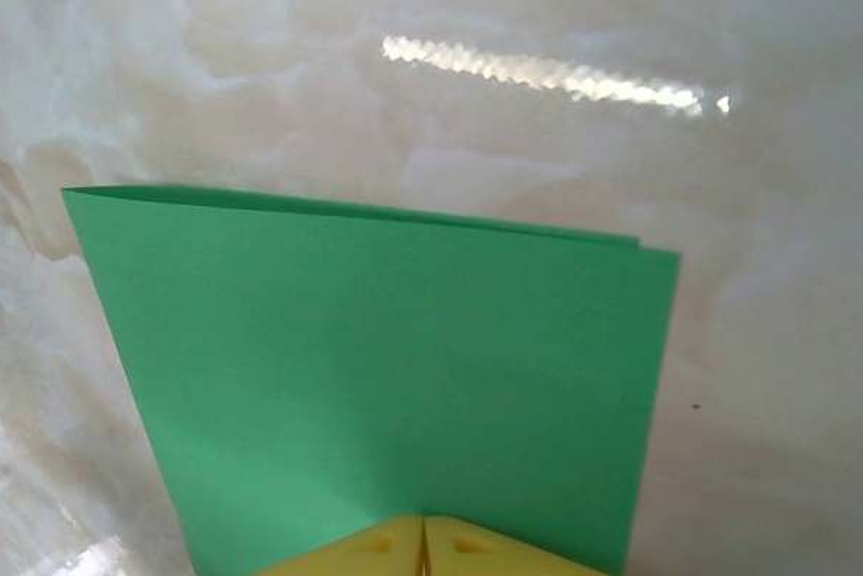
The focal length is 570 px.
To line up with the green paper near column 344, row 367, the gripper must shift left.
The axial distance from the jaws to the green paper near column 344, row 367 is 0.6 centimeters.
